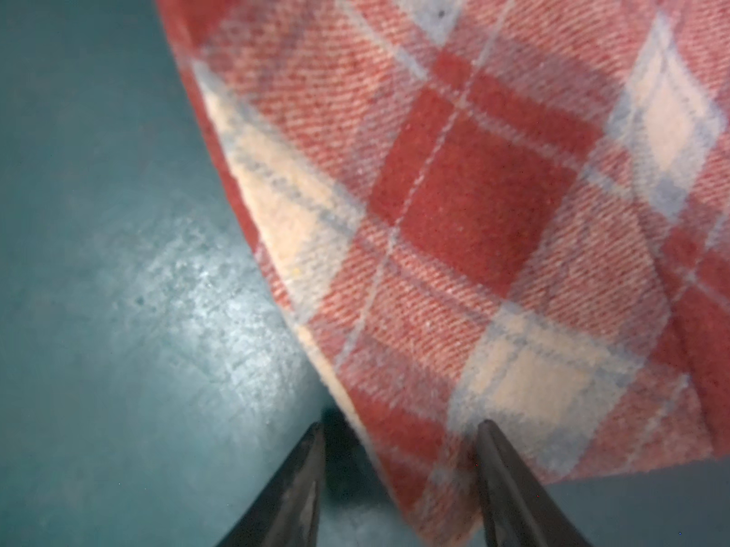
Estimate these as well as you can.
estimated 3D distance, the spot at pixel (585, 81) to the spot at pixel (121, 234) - 145 mm
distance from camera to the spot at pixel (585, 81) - 84 mm
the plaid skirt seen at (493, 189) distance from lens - 88 mm
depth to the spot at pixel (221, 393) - 102 mm
